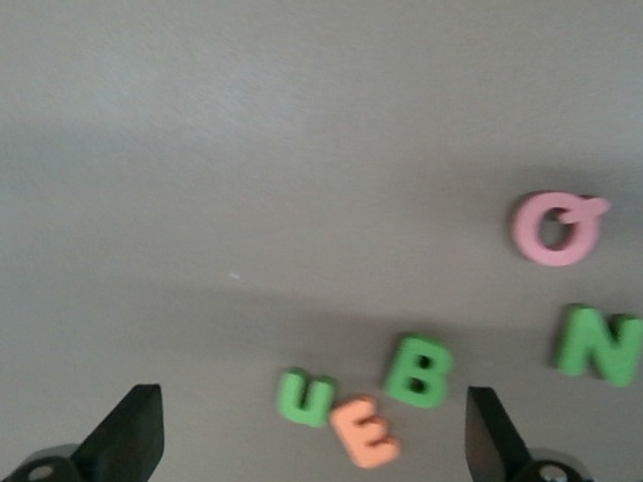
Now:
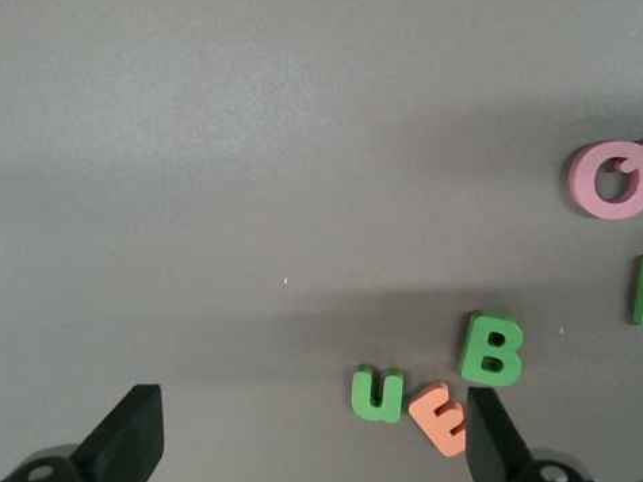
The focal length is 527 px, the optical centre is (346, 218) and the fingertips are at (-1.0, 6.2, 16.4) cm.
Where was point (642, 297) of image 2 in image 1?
[566, 343]
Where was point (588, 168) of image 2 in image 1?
[533, 214]
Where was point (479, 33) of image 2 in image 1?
[451, 71]
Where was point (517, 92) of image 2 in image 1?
[478, 132]
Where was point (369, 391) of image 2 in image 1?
[297, 394]
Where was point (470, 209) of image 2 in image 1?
[418, 235]
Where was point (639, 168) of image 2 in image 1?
[580, 221]
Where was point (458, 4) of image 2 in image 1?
[435, 41]
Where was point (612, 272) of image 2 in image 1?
[542, 316]
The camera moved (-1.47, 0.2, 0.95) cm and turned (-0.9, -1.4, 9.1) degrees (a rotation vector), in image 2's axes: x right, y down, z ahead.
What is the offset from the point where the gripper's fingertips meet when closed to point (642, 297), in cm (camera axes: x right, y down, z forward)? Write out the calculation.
Match in image 1: (566, 343)
Lens distortion: small
Without the rotation = (566, 343) rotated by (0.9, 1.4, -9.1) degrees = (597, 298)
Disparity in x = 597 - 642 = -45 px
Pixels from centre = 597 - 346 = 251 px
Depth = (focal length * move right - pixels from centre * move ahead) / disparity = (527 * (-1.47) - 251 * 0.95) / (-45) = (-774.69 - 238.45) / (-45) = -1013.14 / (-45) = 22.5 cm
Right of the camera = (x - centre x) * depth / focal length = (642 - 346) * 22.5 / 527 = 12.6 cm
Down from the camera = (y - centre y) * depth / focal length = (297 - 218) * 22.5 / 527 = 3.4 cm
From the fingertips = (right, down, depth) - fingertips = (12.6, 3.4, 22.5) - (-1.0, 6.2, 16.4) = (13.6, -2.8, 6.1) cm
Between the fingers? no
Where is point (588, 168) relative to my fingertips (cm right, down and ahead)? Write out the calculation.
Match in image 1: (533, 214)
Lens distortion: small
Without the rotation = (533, 214) rotated by (0.9, 1.4, -9.1) degrees = (544, 175)
Disparity in x = 544 - 588 = -44 px
Pixels from centre = 544 - 346 = 198 px
Depth = (focal length * move right - pixels from centre * move ahead) / disparity = (527 * (-1.47) - 198 * 0.95) / (-44) = (-774.69 - 188.1) / (-44) = -962.79 / (-44) = 21.9 cm
Right of the camera = (x - centre x) * depth / focal length = (588 - 346) * 21.9 / 527 = 10.1 cm
Down from the camera = (y - centre y) * depth / focal length = (168 - 218) * 21.9 / 527 = -2.1 cm
From the fingertips = (right, down, depth) - fingertips = (10.1, -2.1, 21.9) - (-1.0, 6.2, 16.4) = (11.1, -8.3, 5.5) cm
Between the fingers? no
